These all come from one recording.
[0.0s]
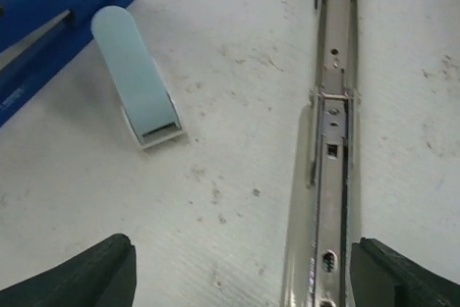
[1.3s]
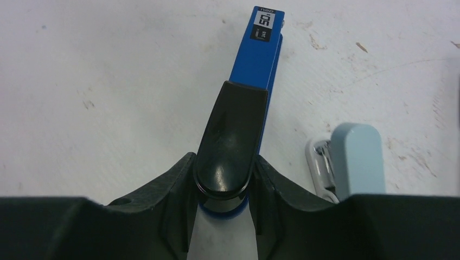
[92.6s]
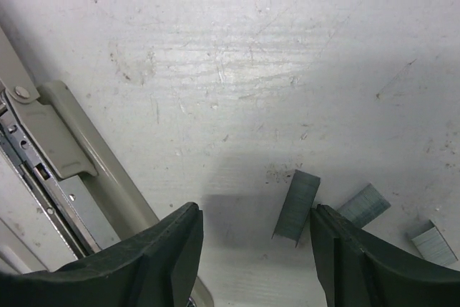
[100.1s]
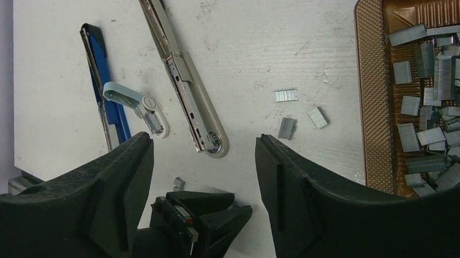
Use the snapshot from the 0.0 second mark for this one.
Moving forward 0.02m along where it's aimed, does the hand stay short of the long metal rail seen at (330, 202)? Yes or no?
yes
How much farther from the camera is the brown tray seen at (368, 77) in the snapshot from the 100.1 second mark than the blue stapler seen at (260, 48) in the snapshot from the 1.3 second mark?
0.08m
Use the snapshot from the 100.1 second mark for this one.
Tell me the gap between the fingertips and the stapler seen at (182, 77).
about 0.22m
